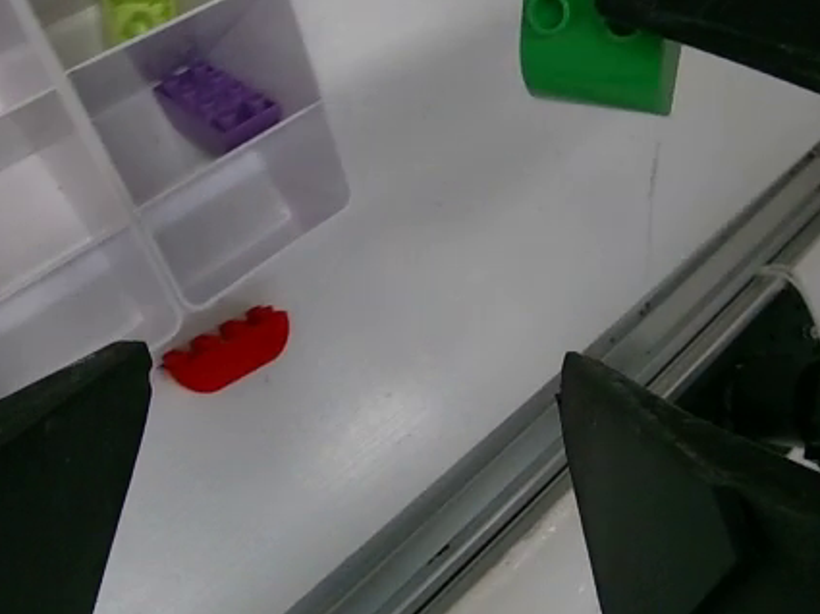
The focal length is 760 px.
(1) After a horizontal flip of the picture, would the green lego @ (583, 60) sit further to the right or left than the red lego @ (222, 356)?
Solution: left
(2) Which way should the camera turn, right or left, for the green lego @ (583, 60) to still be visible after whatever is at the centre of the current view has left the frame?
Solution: right
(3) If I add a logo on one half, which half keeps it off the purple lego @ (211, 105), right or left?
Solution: right
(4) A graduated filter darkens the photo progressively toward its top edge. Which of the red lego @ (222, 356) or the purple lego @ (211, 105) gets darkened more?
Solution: the purple lego
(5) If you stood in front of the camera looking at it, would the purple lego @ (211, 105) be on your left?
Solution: no
